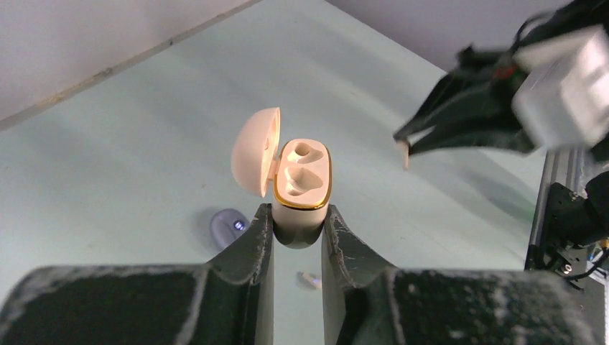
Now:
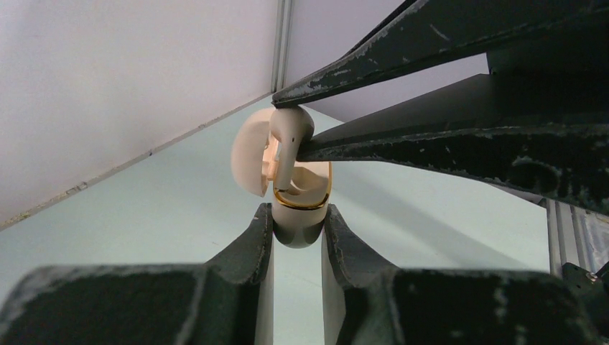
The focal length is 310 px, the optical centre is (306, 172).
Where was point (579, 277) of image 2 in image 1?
[562, 195]
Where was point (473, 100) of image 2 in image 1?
moved
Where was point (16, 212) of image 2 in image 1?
[51, 93]
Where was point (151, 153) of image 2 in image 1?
[171, 42]
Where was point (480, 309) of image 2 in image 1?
on the gripper
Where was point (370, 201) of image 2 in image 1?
[389, 111]
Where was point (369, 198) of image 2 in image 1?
[389, 109]
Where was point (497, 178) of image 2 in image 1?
moved
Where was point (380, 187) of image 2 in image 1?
[400, 98]
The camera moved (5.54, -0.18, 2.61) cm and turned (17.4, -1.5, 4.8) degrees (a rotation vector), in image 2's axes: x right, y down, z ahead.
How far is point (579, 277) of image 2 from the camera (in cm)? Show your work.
Match in image 1: (562, 195)
Lens distortion: small
With the camera's turn undone = (562, 195) rotated by (-17.4, 1.5, -4.8) degrees = (598, 272)
Disparity in x = 598 − 579 = 19 px
Pixels from centre = 598 − 306 = 292 px
Depth = (focal length × move right − pixels from centre × move ahead) ÷ disparity = (310 × 5.54 − 292 × 2.61) ÷ 19 = (1717.4 − 762.12) ÷ 19 = 955.28 ÷ 19 = 50.3 cm
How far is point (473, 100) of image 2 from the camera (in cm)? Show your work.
Match in image 1: it moved, so can't triangulate
Depth ≈ 8.3 cm
